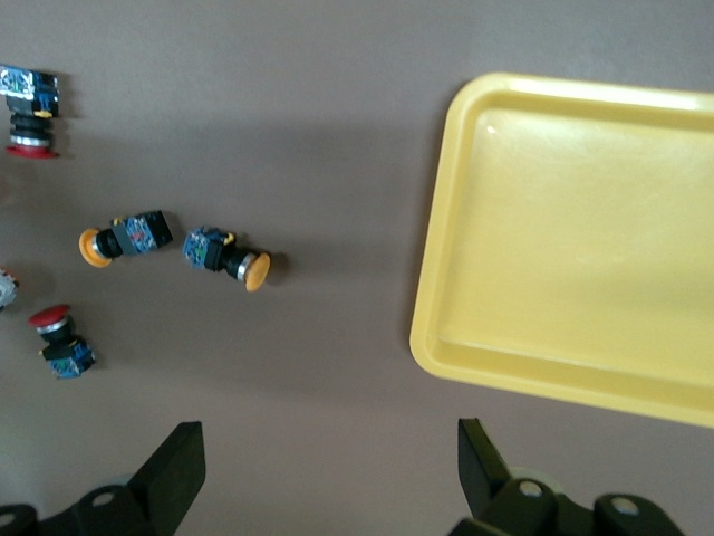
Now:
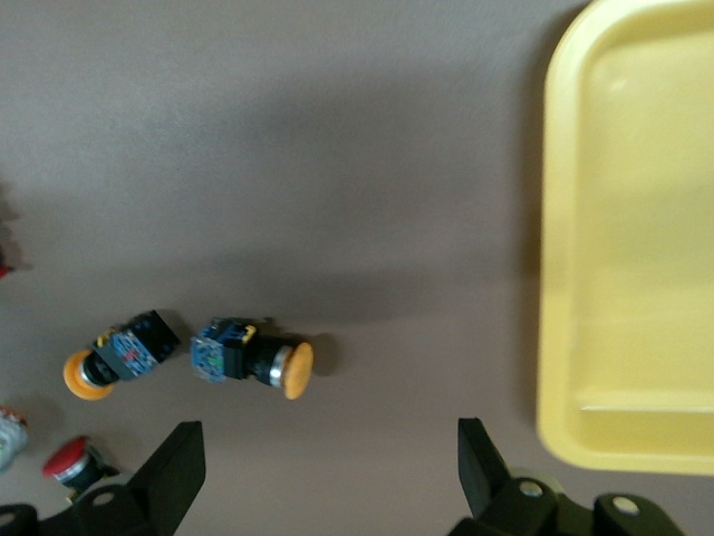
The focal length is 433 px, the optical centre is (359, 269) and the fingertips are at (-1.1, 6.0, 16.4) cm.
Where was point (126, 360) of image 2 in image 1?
[133, 239]
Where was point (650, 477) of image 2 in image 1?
[479, 388]
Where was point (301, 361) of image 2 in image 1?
[261, 264]
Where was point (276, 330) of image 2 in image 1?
[248, 244]
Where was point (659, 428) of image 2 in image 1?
[487, 357]
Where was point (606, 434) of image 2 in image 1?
[452, 355]
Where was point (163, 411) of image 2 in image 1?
[143, 291]
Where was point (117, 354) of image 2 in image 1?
[127, 233]
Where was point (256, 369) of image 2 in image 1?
[228, 263]
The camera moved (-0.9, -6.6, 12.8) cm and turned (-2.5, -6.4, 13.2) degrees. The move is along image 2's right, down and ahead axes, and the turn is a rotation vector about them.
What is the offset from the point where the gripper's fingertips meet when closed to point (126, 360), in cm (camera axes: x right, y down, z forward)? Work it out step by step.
Same point in image 1: (133, 239)
Lens distortion: small
With the camera's turn undone = (133, 239) rotated by (2.5, 6.4, -13.2) degrees = (188, 267)
Disparity in y = 267 - 360 = -93 px
Pixels from centre = 267 - 269 = -2 px
Depth = (focal length · move down - pixels from centre · move ahead) / disparity = (433 · (-6.6) - (-2) · 12.8) / (-93) = (-2857.8 - (-25.6)) / (-93) = -2832.2 / (-93) = 30.5 cm
Right of the camera = (x - centre x) · depth / focal length = (126 - 359) · 30.5 / 433 = -16.4 cm
Down from the camera = (y - centre y) · depth / focal length = (360 - 269) · 30.5 / 433 = 6.4 cm
Offset = (right, down, depth) - fingertips = (-16.4, 6.4, 30.5) - (-1.1, 6.0, 16.4) = (-15.3, 0.4, 14.1) cm
Is that point where the fingertips would close? no
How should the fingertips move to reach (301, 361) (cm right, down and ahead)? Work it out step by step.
Same point in image 1: (261, 264)
Lens distortion: small
With the camera's turn undone = (261, 264) rotated by (2.5, 6.4, -13.2) degrees = (310, 262)
Disparity in y = 262 - 361 = -99 px
Pixels from centre = 262 - 269 = -7 px
Depth = (focal length · move down - pixels from centre · move ahead) / disparity = (433 · (-6.6) - (-7) · 12.8) / (-99) = (-2857.8 - (-89.6)) / (-99) = -2768.2 / (-99) = 28.0 cm
Right of the camera = (x - centre x) · depth / focal length = (301 - 359) · 28.0 / 433 = -3.8 cm
Down from the camera = (y - centre y) · depth / focal length = (361 - 269) · 28.0 / 433 = 5.9 cm
Offset = (right, down, depth) - fingertips = (-3.8, 5.9, 28.0) - (-1.1, 6.0, 16.4) = (-2.7, -0.1, 11.6) cm
Is that point where the fingertips would close? no
